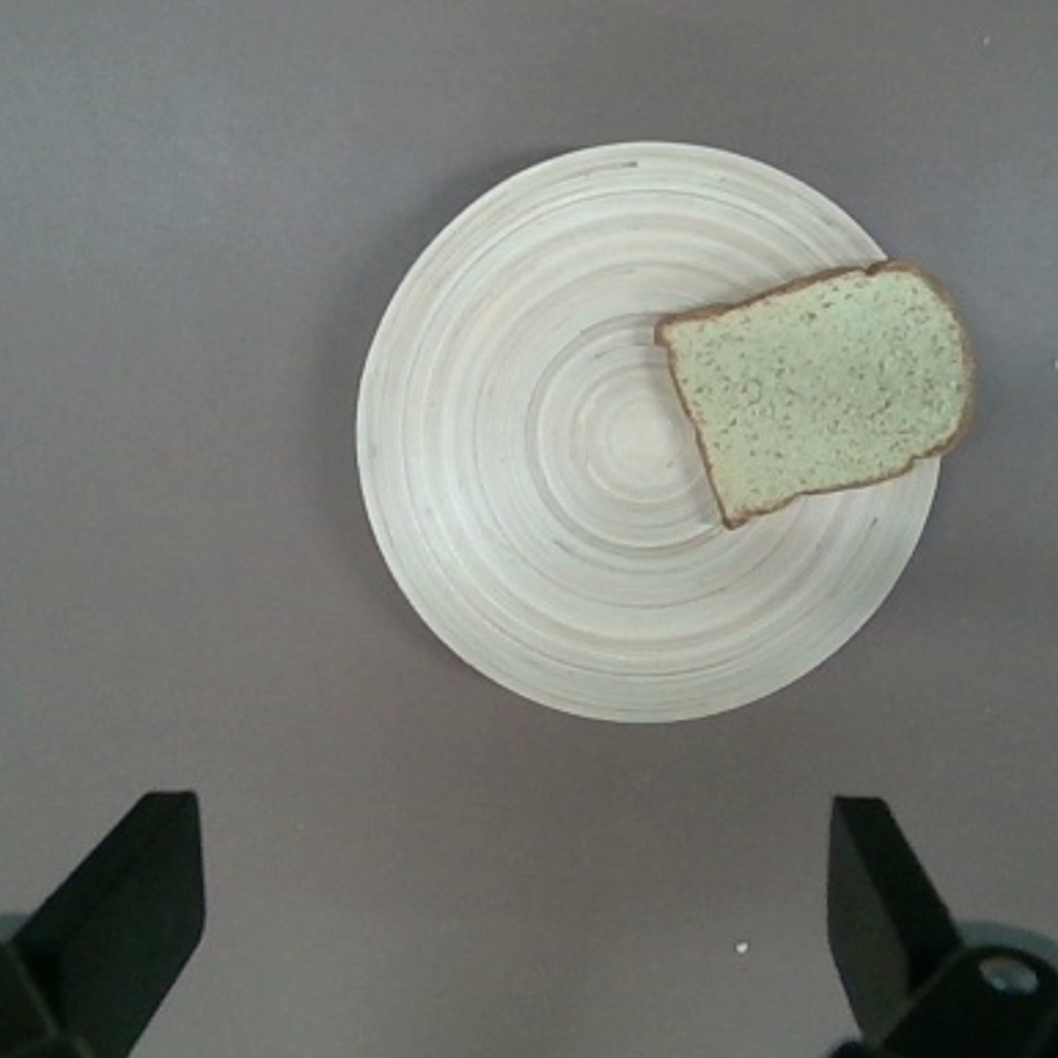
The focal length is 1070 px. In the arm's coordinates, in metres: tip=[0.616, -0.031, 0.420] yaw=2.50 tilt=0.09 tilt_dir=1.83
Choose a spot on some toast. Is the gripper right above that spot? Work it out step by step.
Toast: at (825, 386)
Where the gripper would land: (510, 466)
Offset right in the picture ≈ 0.160 m
Offset up in the picture ≈ 0.042 m
Picture right, in the arm's axes = (cos(yaw), sin(yaw)) = (cos(2.50), sin(2.50)) = (-0.801, 0.598)
Picture up, in the arm's axes = (-sin(yaw), cos(yaw)) = (-0.598, -0.801)
Move = offset right × picture right + offset up × picture up = 0.160 × (-0.801, 0.598) + 0.042 × (-0.598, -0.801) = (-0.153, 0.062) m
Target = tip + move = (0.616, -0.031) + (-0.153, 0.062) = (0.463, 0.031) m
Length of the move = √((-0.153)² + 0.062²) = 0.165 m
Lined up (within 0.02 m)? 0.165 ≥ 0.02, so no
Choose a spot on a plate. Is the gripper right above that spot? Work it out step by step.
Plate: at (523, 498)
Where the gripper would land: (510, 466)
Offset right in the picture ≈ 0.007 m
Offset up in the picture ≈ -0.019 m
Picture right, in the arm's axes = (cos(yaw), sin(yaw)) = (cos(2.50), sin(2.50)) = (-0.801, 0.598)
Picture up, in the arm's axes = (-sin(yaw), cos(yaw)) = (-0.598, -0.801)
Move = offset right × picture right + offset up × picture up = 0.007 × (-0.801, 0.598) + (-0.019) × (-0.598, -0.801) = (0.006, 0.019) m
Target = tip + move = (0.616, -0.031) + (0.006, 0.019) = (0.622, -0.012) m
Length of the move = √(0.006² + 0.019²) = 0.01992 m
Lined up (within 0.02 m)? 0.01992 < 0.02, so yes
